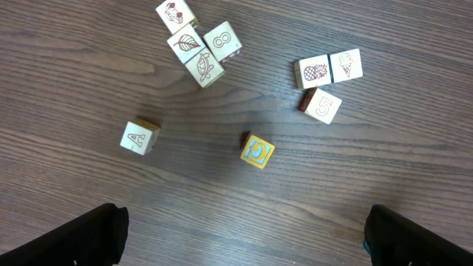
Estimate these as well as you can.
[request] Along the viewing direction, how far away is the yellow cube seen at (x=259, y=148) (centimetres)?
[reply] I'd estimate 26.5 cm.
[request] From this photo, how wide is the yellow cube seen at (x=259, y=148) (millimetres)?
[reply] Close to 31 mm.
